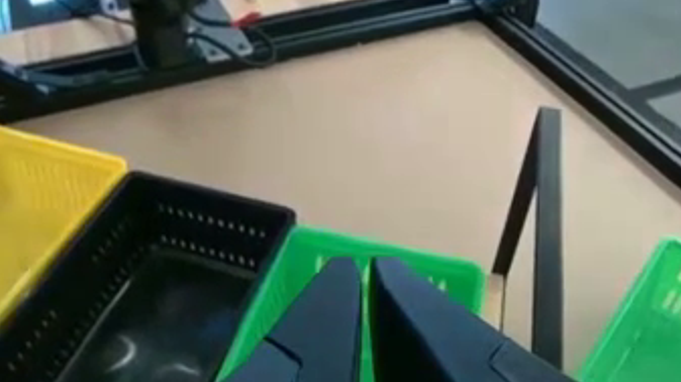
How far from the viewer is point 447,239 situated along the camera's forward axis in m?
0.52

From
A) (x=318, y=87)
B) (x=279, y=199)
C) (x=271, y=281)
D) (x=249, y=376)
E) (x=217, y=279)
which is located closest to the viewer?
(x=249, y=376)

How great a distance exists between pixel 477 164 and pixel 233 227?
263 millimetres

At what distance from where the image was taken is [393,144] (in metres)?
0.60

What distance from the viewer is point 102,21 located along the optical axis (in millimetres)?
749

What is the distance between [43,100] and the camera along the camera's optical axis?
0.62 metres

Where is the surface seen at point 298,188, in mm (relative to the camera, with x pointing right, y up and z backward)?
(-37, 2, -555)

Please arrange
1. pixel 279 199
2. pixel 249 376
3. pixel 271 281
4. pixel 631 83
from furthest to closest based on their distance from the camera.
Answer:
pixel 631 83, pixel 279 199, pixel 271 281, pixel 249 376

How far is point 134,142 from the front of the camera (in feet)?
1.96

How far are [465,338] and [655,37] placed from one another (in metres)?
2.75

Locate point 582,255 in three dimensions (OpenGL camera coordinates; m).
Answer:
(0.186, -0.050, -0.512)

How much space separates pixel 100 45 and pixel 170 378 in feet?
1.53

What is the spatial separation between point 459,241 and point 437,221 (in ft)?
0.09

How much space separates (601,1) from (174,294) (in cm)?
271.1

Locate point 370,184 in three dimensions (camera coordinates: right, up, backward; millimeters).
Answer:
(25, 5, -562)

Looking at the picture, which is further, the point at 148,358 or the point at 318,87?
the point at 318,87

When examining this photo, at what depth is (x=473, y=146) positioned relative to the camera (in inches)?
23.74

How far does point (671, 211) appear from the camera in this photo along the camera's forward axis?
0.55 meters

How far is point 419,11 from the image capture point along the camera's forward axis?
76.3cm

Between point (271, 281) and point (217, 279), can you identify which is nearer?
point (271, 281)

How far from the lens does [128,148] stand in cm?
58.9

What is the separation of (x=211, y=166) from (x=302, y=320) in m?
0.51
